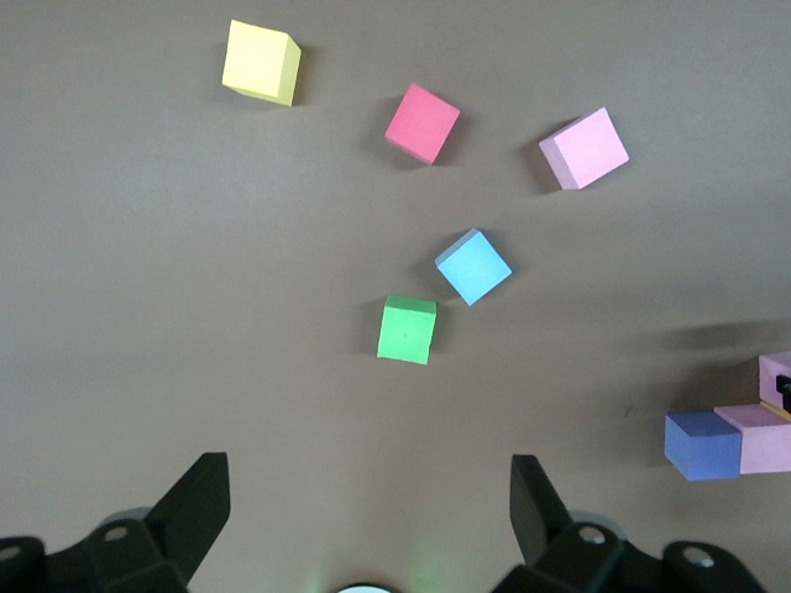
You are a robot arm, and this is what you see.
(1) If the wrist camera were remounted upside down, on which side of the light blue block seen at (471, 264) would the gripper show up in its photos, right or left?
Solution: right
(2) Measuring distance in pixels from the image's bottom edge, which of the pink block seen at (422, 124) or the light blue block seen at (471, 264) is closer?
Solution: the light blue block
